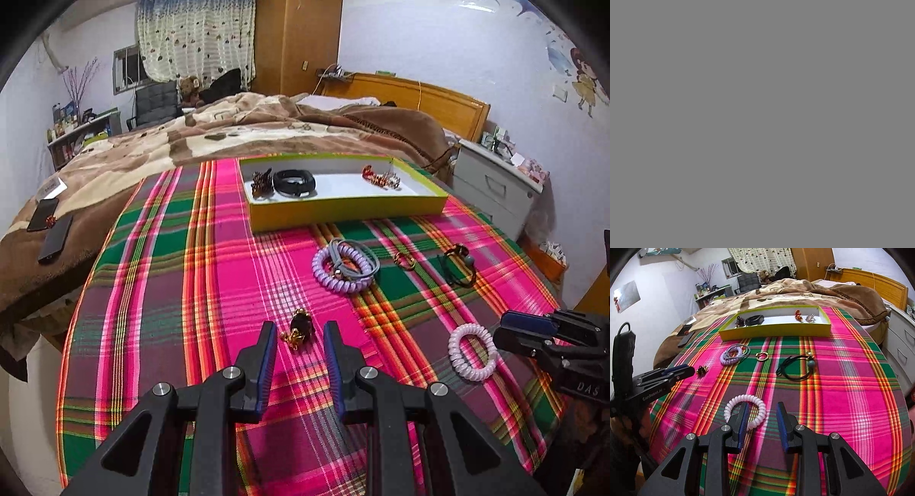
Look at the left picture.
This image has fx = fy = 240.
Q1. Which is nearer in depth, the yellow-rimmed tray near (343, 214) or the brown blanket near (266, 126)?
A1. yellow-rimmed tray

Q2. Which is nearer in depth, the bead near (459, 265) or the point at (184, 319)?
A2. point at (184, 319)

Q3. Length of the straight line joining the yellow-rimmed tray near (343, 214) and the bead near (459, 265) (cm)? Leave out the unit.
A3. 15

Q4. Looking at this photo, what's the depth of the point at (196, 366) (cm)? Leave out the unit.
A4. 13

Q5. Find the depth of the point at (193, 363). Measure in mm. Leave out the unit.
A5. 132

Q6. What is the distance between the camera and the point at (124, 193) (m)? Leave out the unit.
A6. 0.38

